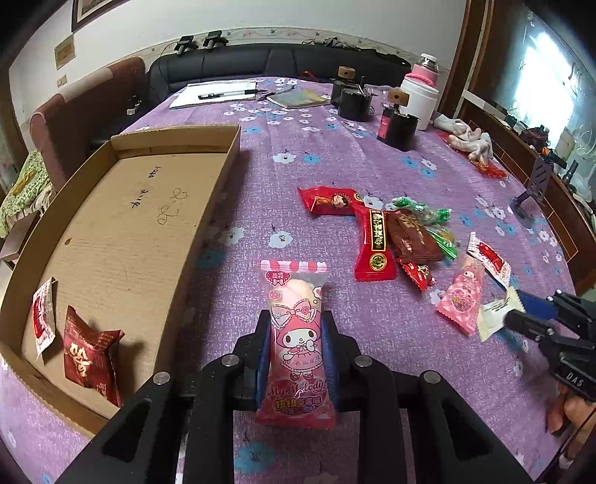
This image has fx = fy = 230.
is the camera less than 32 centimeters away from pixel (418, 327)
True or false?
true
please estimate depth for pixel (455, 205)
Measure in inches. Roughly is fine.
around 9 inches
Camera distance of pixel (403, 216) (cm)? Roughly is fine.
around 18 centimeters
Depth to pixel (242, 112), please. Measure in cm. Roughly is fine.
around 34 centimeters
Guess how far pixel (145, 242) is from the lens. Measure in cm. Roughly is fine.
around 16 centimeters
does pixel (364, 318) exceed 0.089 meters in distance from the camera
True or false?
true
